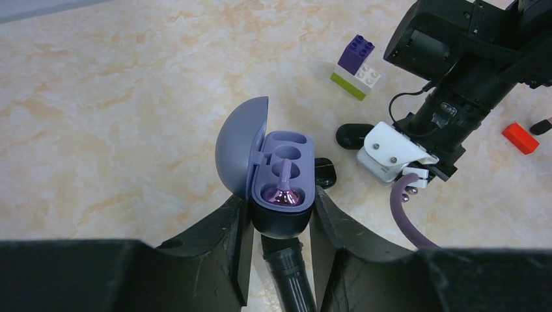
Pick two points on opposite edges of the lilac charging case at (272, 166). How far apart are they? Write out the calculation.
Physical size ≈ 4.5 cm
Edge pixels: (235, 194), (310, 139)
Apparent size = √((310 − 235)² + (194 − 139)²) = 93 px
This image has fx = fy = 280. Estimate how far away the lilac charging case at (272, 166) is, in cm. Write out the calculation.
Distance = focal length × physical size ÷ apparent size = 280 × 4.5 ÷ 93 = 13.5 cm
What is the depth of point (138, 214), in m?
0.356
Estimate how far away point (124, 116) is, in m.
0.397
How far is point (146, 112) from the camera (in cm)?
40.3
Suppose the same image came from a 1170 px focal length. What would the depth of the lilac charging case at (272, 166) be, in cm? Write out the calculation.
Distance = focal length × physical size ÷ apparent size = 1170 × 4.5 ÷ 93 = 56.6 cm
